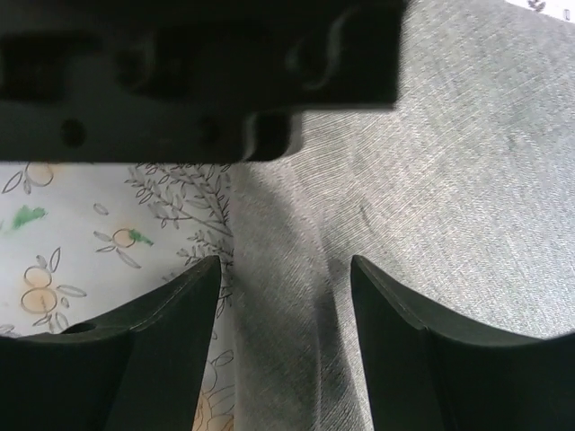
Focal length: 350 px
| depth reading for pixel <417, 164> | 0.17 m |
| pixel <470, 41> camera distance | 0.16 m |
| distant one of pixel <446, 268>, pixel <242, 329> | pixel <446, 268> |
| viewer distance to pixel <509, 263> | 0.19 m |
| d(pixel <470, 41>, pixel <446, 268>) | 0.11 m |
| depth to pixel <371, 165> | 0.16 m |
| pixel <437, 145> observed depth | 0.17 m |
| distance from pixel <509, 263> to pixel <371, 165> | 0.10 m |
